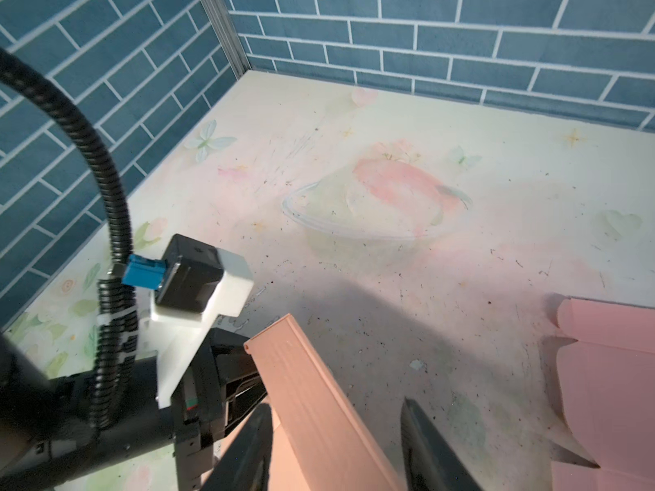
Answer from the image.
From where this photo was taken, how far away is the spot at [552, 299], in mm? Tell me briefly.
The z-distance from the camera to the spot at [552, 299] is 297 mm.
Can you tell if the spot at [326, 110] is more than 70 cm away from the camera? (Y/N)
N
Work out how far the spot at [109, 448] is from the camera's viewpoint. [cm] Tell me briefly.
From the lens, the spot at [109, 448] is about 15.7 cm away.
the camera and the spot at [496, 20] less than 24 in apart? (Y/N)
Y
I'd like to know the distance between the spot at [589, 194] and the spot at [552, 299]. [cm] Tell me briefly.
Measured in 3D, the distance from the spot at [589, 194] to the spot at [552, 299] is 15.3 cm.
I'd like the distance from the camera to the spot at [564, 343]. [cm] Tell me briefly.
The spot at [564, 343] lies at roughly 27.4 cm from the camera.
